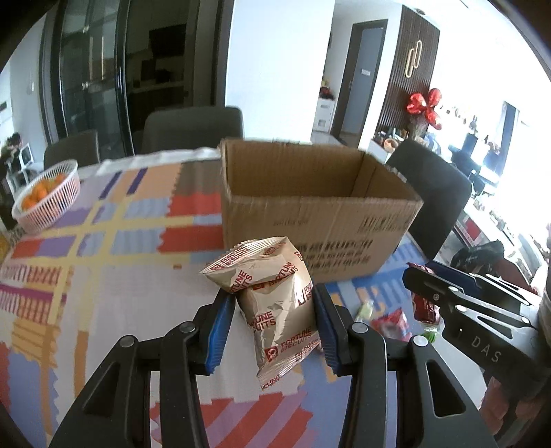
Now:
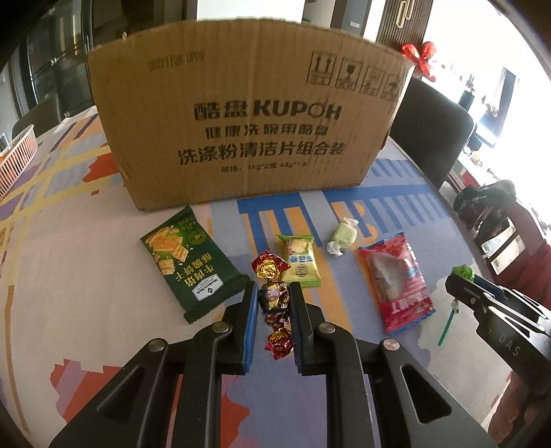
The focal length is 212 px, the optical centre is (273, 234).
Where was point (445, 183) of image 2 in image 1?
[449, 235]
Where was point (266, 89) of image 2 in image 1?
[335, 236]
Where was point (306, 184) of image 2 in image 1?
[342, 277]
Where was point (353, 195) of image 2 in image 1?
[371, 281]
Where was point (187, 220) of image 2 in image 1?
hidden
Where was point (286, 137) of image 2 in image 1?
[338, 258]
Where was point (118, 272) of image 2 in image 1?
hidden
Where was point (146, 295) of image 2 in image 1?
[246, 352]
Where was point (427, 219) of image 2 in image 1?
hidden
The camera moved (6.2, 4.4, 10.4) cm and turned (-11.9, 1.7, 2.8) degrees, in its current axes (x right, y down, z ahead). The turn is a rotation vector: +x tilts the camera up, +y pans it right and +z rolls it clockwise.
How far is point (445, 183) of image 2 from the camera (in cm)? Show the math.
Match in image 1: (449, 235)
Lens distortion: too large to triangulate
Depth by eye ≈ 150.1 cm
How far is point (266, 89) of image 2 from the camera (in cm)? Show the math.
Match in image 1: (335, 236)
Lens distortion: too large to triangulate
Depth by eye ≈ 10.7 cm
